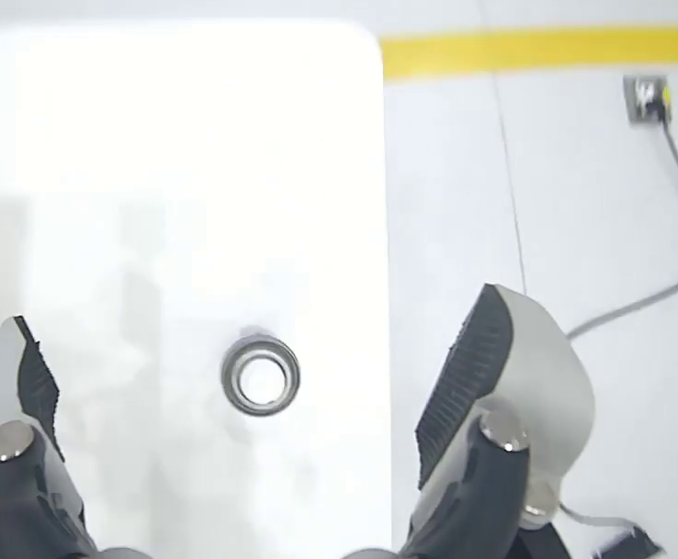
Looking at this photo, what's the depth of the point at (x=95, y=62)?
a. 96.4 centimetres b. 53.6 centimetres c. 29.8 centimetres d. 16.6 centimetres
c. 29.8 centimetres
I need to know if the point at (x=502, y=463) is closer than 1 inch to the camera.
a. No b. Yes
a. No
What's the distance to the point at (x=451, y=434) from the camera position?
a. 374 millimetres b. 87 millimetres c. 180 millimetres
b. 87 millimetres
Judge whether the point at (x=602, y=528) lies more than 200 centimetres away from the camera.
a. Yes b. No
b. No
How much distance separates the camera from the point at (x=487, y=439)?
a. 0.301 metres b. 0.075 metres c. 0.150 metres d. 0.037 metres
b. 0.075 metres
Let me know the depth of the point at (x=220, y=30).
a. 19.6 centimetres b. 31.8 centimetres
b. 31.8 centimetres
